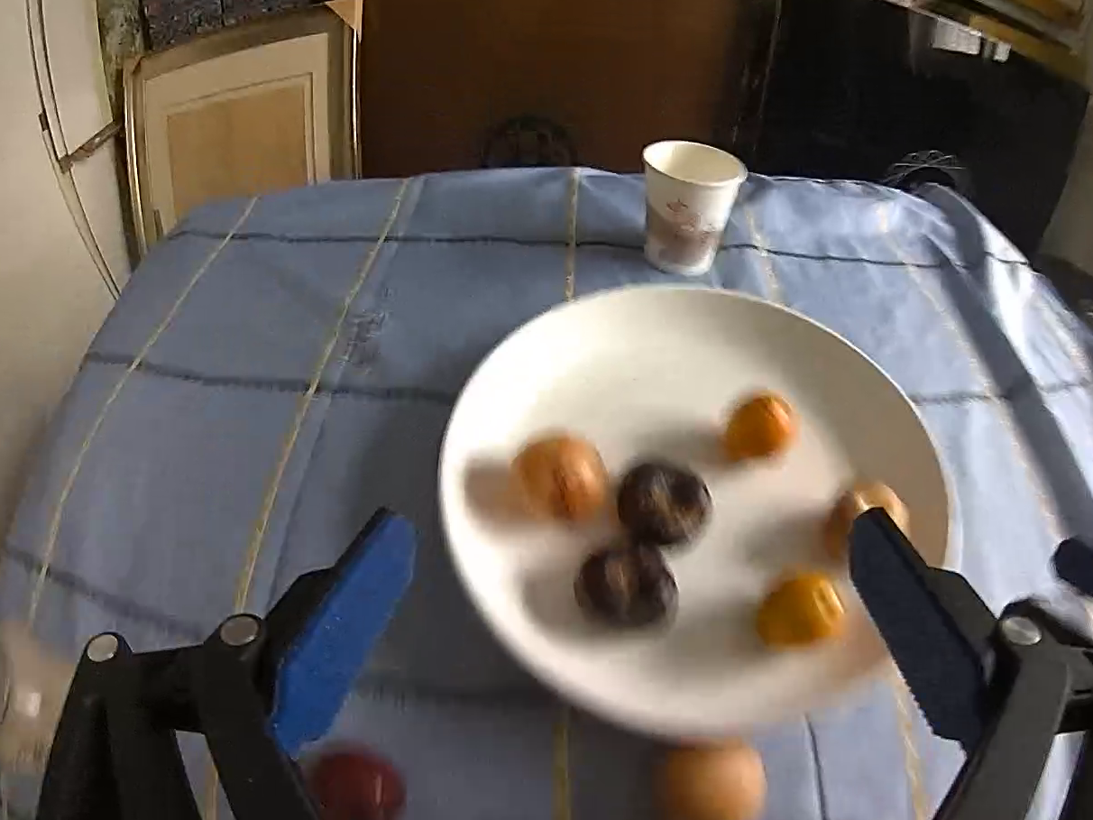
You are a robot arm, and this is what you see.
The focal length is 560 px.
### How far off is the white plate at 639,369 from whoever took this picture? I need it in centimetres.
32.7 centimetres

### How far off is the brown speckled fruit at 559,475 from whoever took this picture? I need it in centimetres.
23.5 centimetres

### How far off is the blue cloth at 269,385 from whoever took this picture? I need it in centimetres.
29.5 centimetres

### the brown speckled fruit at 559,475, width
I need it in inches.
1.6 inches

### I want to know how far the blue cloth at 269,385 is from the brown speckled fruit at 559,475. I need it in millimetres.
207 millimetres

